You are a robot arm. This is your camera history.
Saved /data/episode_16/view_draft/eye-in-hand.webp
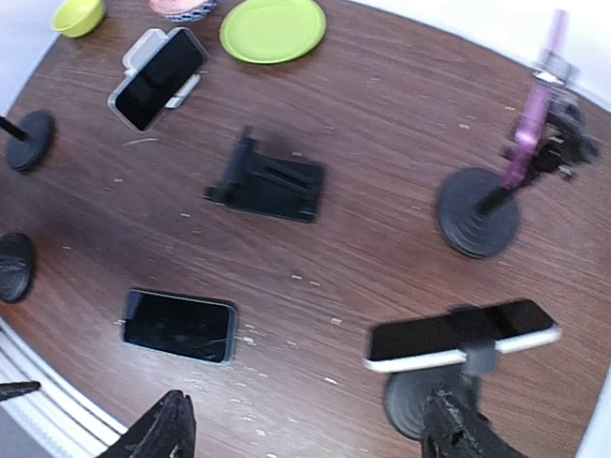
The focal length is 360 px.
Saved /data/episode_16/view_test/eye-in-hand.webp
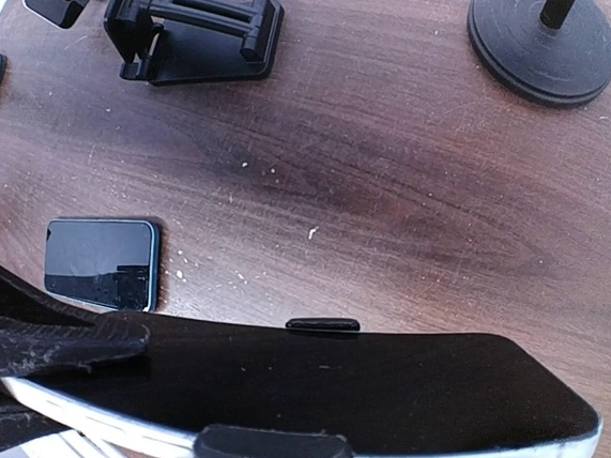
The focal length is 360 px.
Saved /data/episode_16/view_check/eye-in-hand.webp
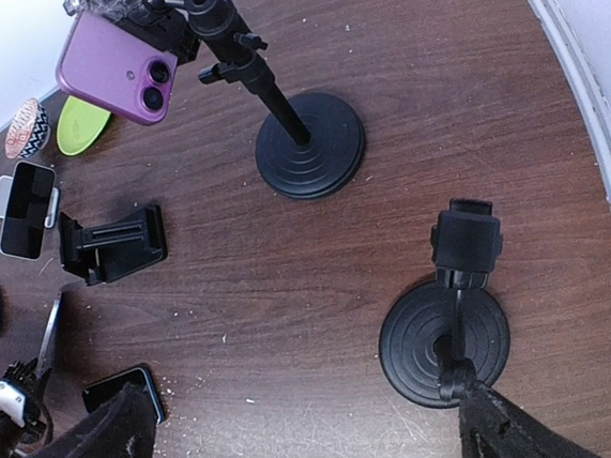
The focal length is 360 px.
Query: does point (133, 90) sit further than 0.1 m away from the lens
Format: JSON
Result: {"answer": true}
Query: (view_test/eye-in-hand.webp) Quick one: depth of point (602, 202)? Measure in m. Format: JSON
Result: {"answer_m": 0.175}
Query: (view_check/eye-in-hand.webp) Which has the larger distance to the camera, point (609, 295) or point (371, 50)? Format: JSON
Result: {"answer": "point (371, 50)"}
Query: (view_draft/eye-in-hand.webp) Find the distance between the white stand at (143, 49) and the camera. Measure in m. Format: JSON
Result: {"answer_m": 0.401}
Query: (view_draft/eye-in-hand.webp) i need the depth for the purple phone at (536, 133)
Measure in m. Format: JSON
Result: {"answer_m": 0.178}
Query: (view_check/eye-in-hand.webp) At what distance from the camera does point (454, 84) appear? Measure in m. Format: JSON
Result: {"answer_m": 0.319}
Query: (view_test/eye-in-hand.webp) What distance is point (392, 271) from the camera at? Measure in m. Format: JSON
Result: {"answer_m": 0.210}
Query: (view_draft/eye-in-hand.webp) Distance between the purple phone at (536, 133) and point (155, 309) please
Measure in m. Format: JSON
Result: {"answer_m": 0.423}
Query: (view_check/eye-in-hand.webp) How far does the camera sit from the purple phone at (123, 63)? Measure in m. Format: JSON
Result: {"answer_m": 0.164}
